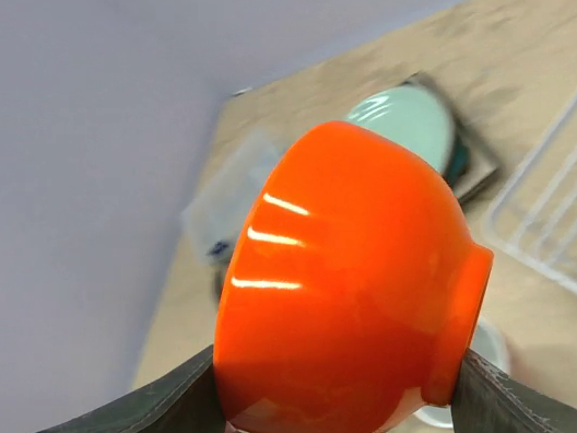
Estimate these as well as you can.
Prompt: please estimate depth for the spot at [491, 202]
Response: approximately 46.5 centimetres

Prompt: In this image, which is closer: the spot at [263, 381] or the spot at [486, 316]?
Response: the spot at [263, 381]

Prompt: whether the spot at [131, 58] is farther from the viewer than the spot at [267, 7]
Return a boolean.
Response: true

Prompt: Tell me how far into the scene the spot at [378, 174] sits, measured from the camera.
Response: approximately 12.3 centimetres

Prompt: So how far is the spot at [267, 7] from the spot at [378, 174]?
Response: approximately 71.9 centimetres

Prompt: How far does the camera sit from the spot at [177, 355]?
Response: approximately 72.9 centimetres

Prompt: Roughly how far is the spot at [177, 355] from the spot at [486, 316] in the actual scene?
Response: approximately 48.2 centimetres

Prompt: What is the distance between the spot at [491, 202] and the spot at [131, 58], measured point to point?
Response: approximately 68.9 centimetres

